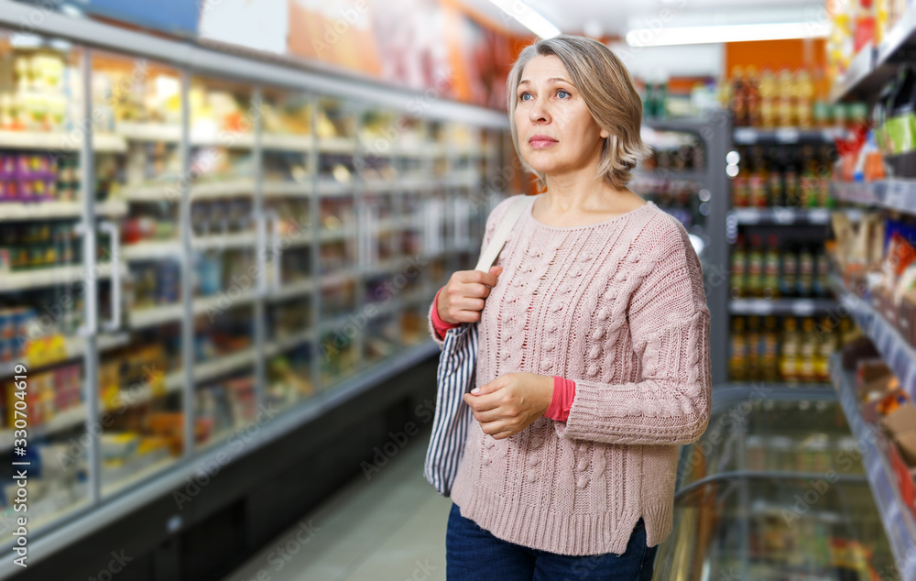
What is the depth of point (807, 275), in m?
5.383
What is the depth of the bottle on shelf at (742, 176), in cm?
537.5
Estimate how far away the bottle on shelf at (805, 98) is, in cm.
532.4
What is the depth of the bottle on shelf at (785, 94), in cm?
535.9
